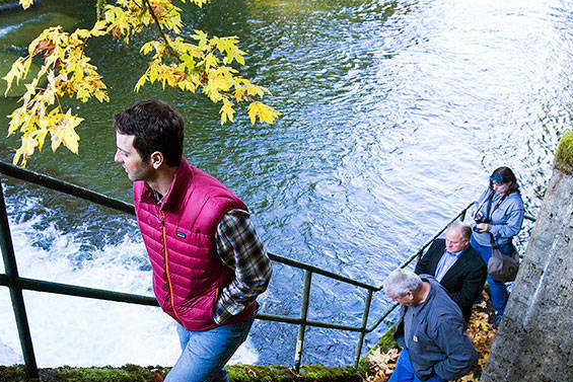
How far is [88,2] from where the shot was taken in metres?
20.6

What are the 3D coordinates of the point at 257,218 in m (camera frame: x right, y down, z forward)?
(-0.59, 0.50, 10.09)

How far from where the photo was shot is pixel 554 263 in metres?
4.75

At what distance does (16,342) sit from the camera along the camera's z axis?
260 inches

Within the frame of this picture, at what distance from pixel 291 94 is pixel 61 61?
11205mm

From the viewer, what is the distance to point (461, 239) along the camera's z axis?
19.0 feet

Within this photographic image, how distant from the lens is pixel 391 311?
8130 millimetres

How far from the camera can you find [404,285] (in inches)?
171

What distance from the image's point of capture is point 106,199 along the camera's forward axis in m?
3.06

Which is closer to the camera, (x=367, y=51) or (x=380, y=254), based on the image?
(x=380, y=254)

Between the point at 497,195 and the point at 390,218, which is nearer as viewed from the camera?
the point at 497,195

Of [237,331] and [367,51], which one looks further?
[367,51]

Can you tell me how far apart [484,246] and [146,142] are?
5.37 m

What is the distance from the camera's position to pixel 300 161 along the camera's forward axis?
1207cm

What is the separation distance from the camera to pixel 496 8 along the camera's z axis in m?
22.7

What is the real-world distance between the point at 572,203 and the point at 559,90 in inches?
534

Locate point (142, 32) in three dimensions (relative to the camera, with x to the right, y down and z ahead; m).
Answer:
(-4.51, -4.81, 17.43)

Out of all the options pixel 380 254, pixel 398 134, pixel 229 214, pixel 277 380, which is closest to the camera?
pixel 229 214

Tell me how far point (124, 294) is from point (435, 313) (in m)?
2.29

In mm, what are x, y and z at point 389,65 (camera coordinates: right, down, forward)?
(2626, -3396, 17241)

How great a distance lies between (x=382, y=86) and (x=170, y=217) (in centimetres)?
1387

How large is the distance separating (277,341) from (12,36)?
13489mm

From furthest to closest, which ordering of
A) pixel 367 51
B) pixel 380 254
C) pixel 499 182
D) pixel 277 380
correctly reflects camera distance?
pixel 367 51 > pixel 380 254 > pixel 499 182 > pixel 277 380
